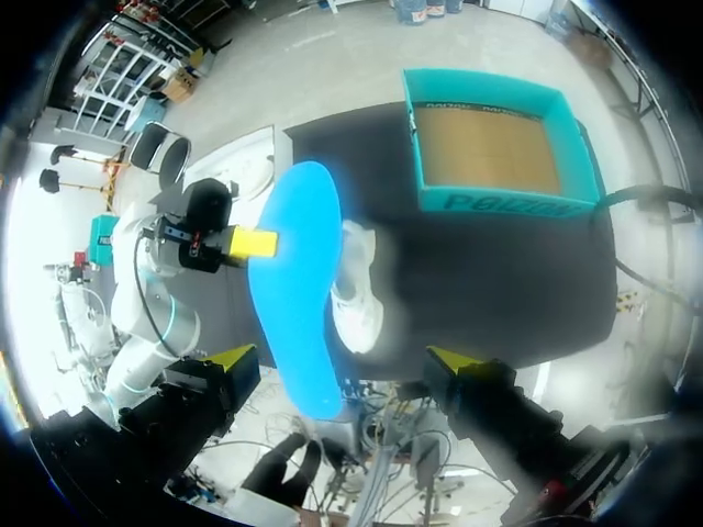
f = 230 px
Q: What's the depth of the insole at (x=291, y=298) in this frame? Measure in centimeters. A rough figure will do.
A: Around 19 centimeters.
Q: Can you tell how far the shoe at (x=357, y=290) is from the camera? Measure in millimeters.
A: Around 426 millimeters.
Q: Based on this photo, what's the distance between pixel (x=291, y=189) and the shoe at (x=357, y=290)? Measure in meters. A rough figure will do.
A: Around 0.26 meters.
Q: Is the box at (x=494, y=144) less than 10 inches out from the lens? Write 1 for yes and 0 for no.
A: 0
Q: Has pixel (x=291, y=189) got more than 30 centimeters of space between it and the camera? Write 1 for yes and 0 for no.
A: 0
